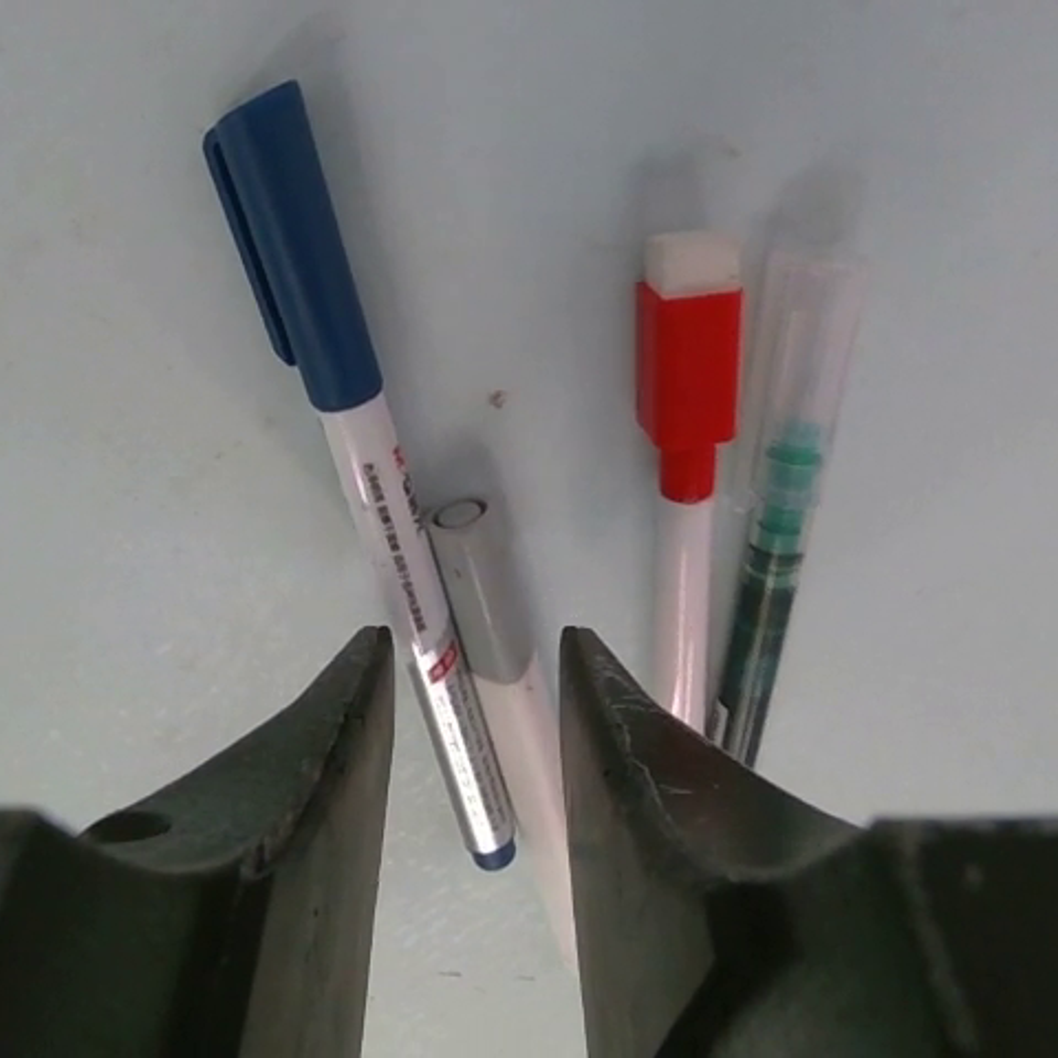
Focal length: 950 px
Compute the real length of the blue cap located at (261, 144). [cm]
4.0 centimetres
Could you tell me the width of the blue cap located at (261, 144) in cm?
1.3 centimetres
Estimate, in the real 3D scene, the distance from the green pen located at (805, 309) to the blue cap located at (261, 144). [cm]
8.0 centimetres
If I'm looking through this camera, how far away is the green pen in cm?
14.0 centimetres
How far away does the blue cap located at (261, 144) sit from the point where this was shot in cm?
11.7 centimetres
